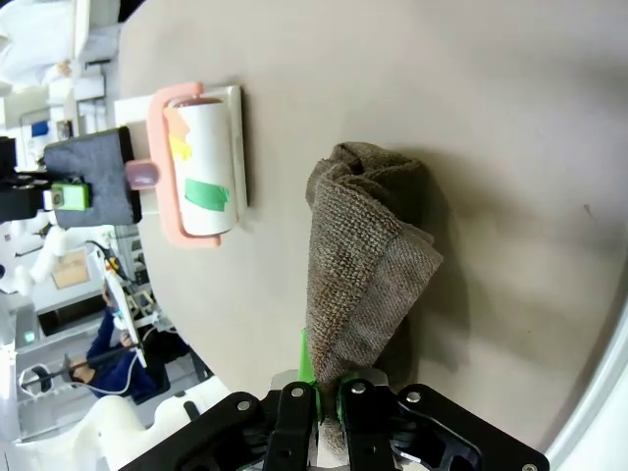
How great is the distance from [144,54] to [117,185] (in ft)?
0.955

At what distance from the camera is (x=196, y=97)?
248mm

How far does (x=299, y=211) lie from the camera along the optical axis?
0.844 feet

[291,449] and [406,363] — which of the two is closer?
[291,449]

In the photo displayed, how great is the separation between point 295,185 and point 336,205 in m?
0.147

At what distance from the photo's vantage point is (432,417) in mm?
84

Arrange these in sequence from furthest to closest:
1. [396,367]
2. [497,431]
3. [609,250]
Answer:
[396,367]
[609,250]
[497,431]

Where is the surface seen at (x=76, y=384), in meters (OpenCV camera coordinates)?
(-1.753, 1.040, 2.083)

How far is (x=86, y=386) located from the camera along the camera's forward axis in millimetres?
2134

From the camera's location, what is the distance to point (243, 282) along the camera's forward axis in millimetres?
361

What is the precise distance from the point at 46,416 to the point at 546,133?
455.9cm

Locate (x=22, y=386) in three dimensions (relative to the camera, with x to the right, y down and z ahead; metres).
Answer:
(-1.727, 0.847, 1.479)

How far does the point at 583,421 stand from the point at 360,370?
0.104m

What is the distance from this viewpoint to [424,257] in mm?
111

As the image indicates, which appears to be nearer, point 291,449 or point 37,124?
point 291,449

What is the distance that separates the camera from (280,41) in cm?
22.1

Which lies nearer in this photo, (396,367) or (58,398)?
(396,367)

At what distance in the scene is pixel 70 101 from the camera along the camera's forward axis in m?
1.492

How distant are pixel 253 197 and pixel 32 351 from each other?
5.162m

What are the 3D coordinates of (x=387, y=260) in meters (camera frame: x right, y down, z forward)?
(0.022, 0.005, 0.109)

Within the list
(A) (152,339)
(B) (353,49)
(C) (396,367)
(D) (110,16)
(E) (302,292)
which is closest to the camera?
(B) (353,49)

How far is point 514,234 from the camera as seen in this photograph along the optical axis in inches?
5.61

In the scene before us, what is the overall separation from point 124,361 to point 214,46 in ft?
8.259
